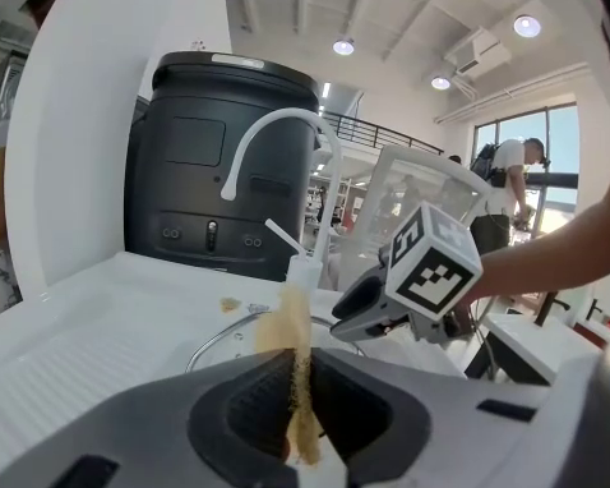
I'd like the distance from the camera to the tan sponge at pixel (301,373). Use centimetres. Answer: 9.2 cm
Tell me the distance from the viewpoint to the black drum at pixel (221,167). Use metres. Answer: 0.472 m
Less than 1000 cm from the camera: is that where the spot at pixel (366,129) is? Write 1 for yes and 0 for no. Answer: 1
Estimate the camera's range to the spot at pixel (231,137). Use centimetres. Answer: 45.8 cm
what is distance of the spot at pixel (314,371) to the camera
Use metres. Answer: 0.091 m
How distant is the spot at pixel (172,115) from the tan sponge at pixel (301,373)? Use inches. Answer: 25.1 in
